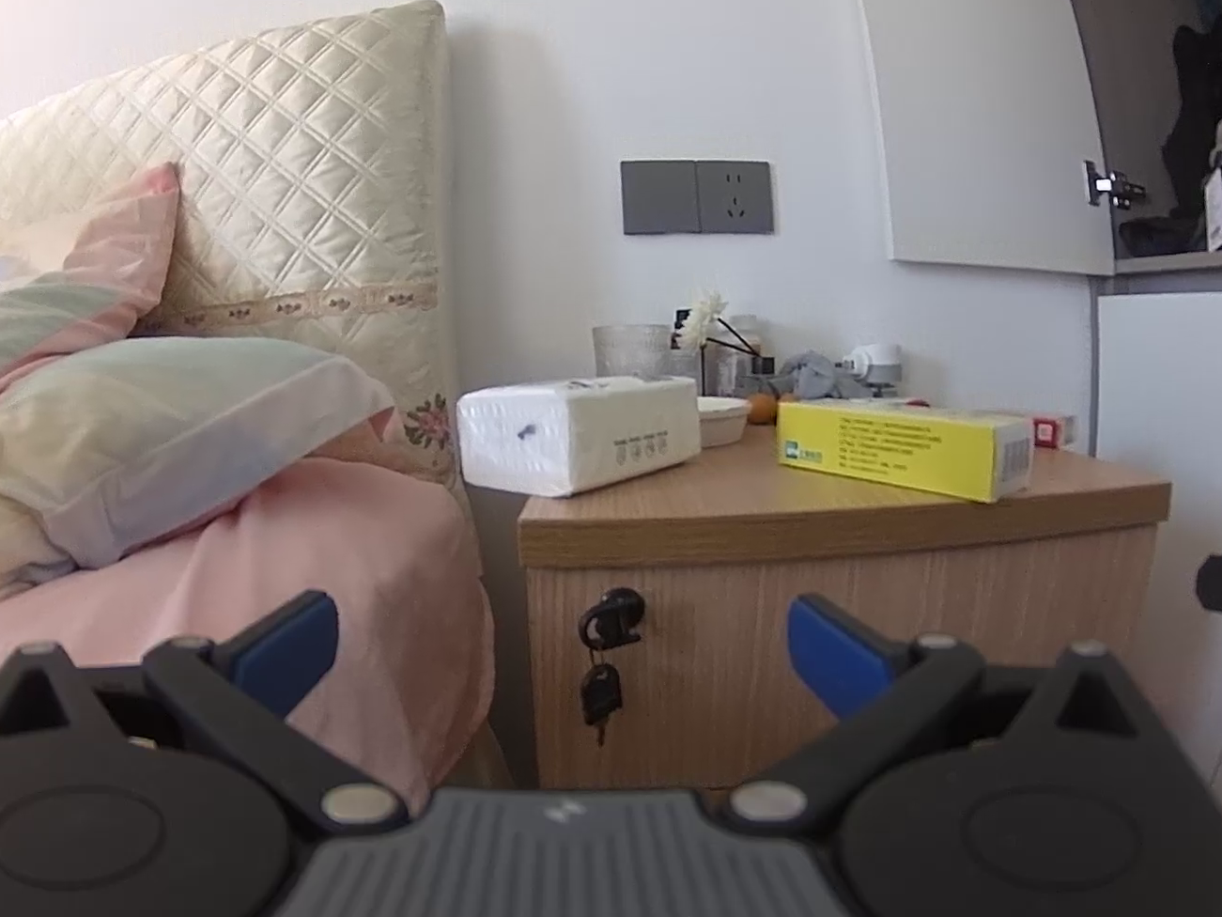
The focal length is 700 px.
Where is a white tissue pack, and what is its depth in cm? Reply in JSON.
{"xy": [551, 441], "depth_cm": 36.7}
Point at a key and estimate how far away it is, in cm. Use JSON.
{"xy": [603, 682], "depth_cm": 32.6}
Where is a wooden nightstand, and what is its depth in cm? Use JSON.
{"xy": [718, 538], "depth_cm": 32.6}
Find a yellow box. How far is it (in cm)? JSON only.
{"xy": [979, 458], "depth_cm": 30.9}
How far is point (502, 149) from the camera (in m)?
0.736
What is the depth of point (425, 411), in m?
0.659
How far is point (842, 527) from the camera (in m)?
0.321
